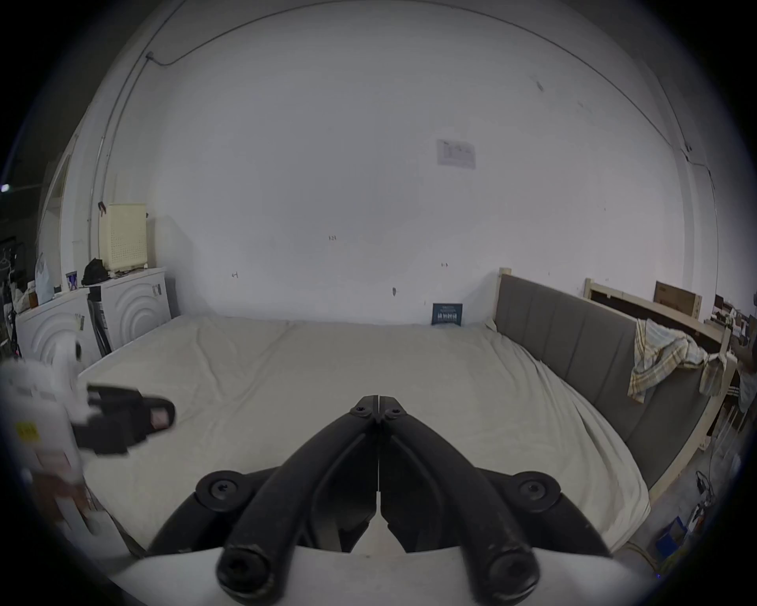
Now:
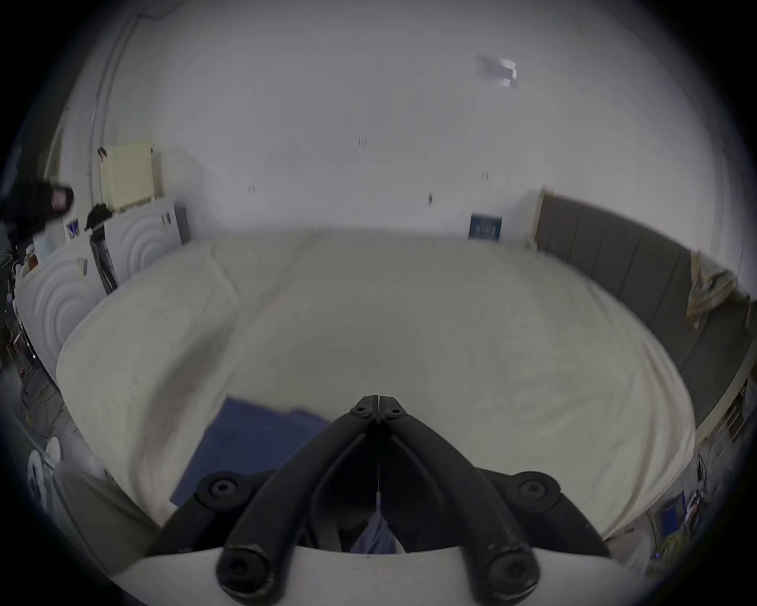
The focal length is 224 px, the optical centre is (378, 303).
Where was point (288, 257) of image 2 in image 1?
[262, 353]
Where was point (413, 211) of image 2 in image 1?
[378, 304]
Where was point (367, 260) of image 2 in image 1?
[329, 361]
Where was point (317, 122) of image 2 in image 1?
[293, 218]
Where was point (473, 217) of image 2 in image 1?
[435, 305]
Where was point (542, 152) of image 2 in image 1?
[499, 234]
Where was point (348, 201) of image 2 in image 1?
[320, 294]
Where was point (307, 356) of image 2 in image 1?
[272, 452]
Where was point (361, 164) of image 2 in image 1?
[331, 260]
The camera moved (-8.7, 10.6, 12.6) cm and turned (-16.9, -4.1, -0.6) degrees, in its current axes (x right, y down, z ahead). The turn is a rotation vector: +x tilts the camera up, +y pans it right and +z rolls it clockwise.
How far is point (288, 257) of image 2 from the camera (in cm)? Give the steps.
Same point in image 1: (262, 353)
Lens distortion: too large to triangulate
Depth by eye ~ 71.4 cm
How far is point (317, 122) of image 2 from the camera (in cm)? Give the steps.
Same point in image 1: (293, 218)
Lens distortion: too large to triangulate
Depth by eye ~ 84.7 cm
